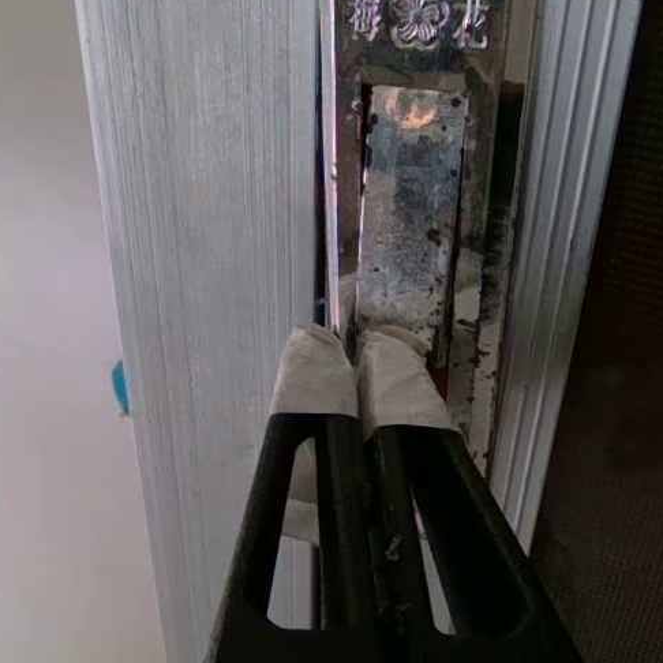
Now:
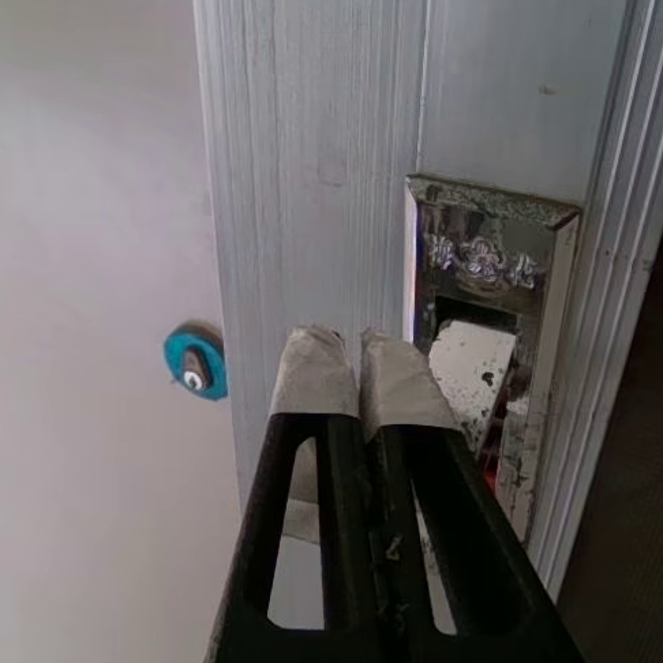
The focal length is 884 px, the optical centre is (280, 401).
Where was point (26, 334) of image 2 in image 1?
out of view
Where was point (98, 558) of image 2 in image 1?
[48, 621]
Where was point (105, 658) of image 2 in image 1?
out of view
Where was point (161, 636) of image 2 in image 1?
out of view
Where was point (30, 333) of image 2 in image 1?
out of view
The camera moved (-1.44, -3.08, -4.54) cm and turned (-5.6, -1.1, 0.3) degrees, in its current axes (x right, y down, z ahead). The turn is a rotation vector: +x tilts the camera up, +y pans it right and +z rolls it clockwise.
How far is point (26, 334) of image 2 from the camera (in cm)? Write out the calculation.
Same point in image 1: out of view, so can't triangulate
Estimated depth: about 66.1 cm
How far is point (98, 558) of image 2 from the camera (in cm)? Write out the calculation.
Same point in image 1: (48, 621)
Lens distortion: small
Without the rotation = (48, 621) rotated by (5.6, 1.1, -0.3) degrees = (71, 531)
Shift in x = 71 - 98 = -27 px
Pixels from centre = 71 - 280 = -209 px
Depth = (focal length * move right - pixels from centre * move ahead) / shift = (884 * (-1.44) - (-209) * (-4.54)) / (-27) = (-1272.96 - 948.86) / (-27) = -2221.82 / (-27) = 82.3 cm
